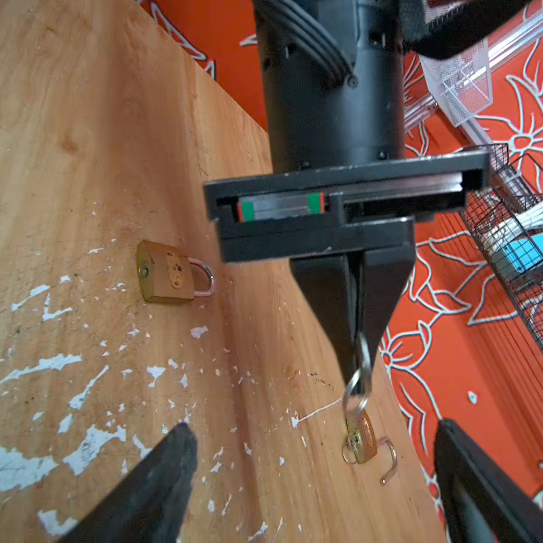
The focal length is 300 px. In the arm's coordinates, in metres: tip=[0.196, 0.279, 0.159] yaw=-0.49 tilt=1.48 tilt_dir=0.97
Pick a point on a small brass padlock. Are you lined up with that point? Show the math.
Small brass padlock: pixel (363, 439)
Spot straight below the gripper: (62, 541)
Error right in the image ≈ 0.288 m
Error up in the image ≈ 0.153 m
Image right, in the arm's axes = (cos(yaw), sin(yaw)) = (cos(-0.49), sin(-0.49)) = (0.882, -0.471)
Image up, in the arm's axes = (-sin(yaw), cos(yaw)) = (0.471, 0.882)
Move = error right * image right + error up * image up = 0.288 * (0.882, -0.471) + 0.153 * (0.471, 0.882) = (0.326, -0.001) m
Goal = tip + move = (0.196, 0.279) + (0.326, -0.001) = (0.522, 0.278) m
Distance to move = sqrt(0.326^2 + (-0.001)^2) = 0.326 m
Lined up (within 0.02 m)? 0.326 >= 0.02, so no
